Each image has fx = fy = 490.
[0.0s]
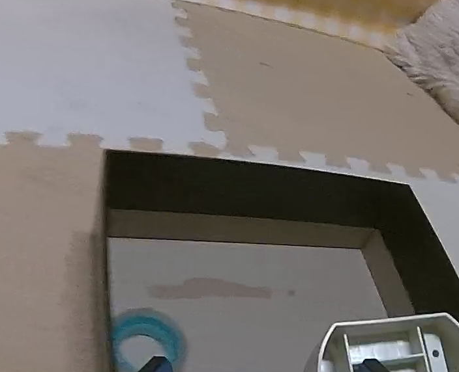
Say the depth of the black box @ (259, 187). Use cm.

28.6

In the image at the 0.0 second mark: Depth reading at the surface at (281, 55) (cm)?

55.5

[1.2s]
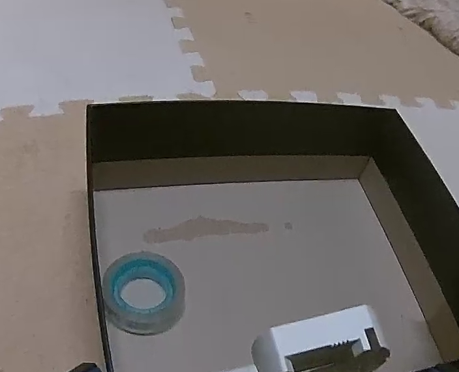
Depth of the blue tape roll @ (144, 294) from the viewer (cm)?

25.1

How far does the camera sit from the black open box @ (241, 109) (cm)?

28.4

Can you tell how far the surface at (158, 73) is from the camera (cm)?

40.6

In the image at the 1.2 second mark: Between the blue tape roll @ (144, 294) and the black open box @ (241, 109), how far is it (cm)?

12.0

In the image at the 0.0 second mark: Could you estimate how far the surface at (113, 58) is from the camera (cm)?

44.2

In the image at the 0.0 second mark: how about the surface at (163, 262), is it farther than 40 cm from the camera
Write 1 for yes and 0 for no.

0

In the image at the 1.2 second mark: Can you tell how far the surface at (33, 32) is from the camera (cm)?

42.5

